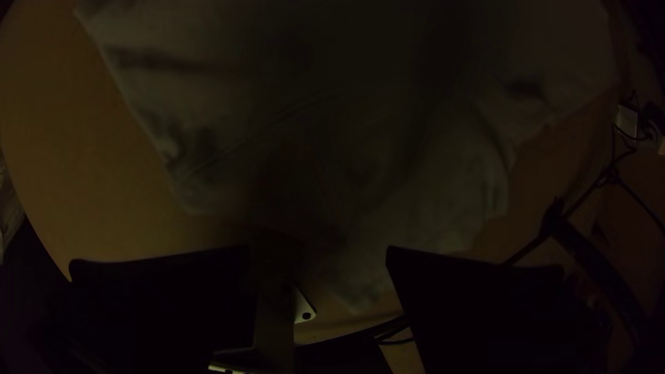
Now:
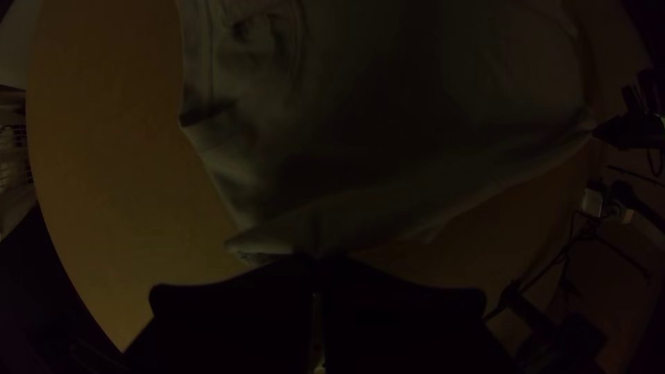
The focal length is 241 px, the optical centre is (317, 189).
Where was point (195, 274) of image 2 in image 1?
[112, 196]
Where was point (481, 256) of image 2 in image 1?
[516, 150]
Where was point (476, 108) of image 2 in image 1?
out of view
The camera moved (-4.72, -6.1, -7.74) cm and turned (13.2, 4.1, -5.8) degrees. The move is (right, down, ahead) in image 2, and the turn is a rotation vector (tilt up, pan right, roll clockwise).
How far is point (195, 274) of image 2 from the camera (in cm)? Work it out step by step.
Match in image 1: (112, 196)
Lens distortion: too large to triangulate
Estimated depth ≈ 19.0 cm
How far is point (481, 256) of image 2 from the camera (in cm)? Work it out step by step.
Match in image 1: (516, 150)
Lens distortion: too large to triangulate
Estimated depth ≈ 22.7 cm
